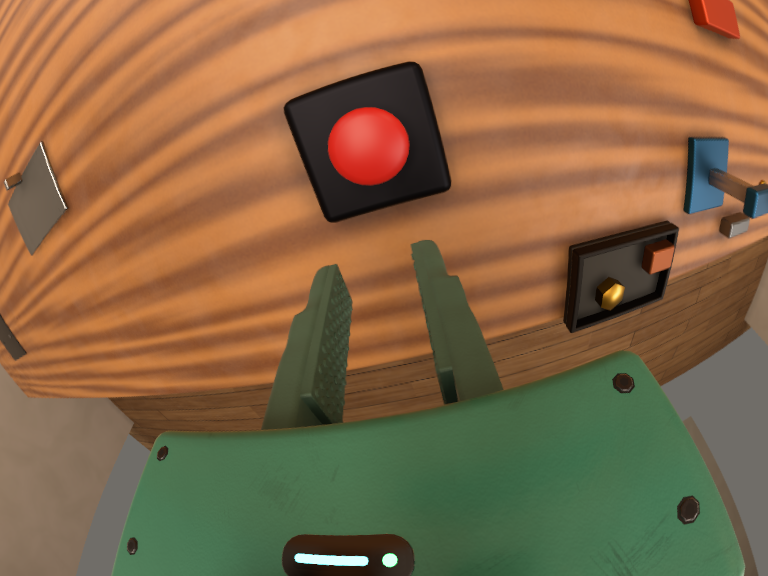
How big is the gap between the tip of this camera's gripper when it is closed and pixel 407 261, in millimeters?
118

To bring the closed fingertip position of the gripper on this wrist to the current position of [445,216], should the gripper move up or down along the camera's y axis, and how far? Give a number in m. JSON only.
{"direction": "up", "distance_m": 0.045}

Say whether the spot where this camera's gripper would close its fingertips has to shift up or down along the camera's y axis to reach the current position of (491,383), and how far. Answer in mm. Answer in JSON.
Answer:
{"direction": "down", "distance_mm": 34}

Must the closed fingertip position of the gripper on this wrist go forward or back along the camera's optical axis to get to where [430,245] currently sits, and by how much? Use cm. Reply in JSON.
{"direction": "back", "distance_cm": 2.6}

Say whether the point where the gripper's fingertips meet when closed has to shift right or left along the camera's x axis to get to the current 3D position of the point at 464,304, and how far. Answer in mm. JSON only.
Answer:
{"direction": "right", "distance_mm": 25}

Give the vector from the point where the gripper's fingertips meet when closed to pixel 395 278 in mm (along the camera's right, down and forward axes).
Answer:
(12, 5, 125)

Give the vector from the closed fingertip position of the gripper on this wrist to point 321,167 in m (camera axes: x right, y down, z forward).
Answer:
(-0.041, -0.070, 0.051)

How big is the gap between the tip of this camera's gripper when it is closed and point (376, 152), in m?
0.077

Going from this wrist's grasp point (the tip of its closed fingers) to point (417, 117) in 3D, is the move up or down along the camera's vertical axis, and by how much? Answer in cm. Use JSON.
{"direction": "up", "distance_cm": 9.9}

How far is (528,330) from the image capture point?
51.21 inches

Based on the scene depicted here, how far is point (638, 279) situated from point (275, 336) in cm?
41.8

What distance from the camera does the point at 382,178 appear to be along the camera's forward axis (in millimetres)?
186

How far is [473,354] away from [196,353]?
0.373 meters

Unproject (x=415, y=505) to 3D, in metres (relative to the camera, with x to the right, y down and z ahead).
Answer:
(0.004, 0.030, 0.034)

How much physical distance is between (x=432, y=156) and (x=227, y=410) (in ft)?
6.627

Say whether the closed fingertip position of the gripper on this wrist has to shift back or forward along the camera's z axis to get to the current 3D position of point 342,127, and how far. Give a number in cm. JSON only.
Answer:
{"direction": "forward", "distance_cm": 2.0}

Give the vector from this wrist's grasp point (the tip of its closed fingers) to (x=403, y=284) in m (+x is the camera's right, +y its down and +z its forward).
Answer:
(0.020, 0.010, 0.128)

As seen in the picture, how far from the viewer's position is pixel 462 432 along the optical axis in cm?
4.2

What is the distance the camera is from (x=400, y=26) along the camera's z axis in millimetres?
156

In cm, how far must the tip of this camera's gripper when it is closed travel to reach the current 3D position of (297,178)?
12.2
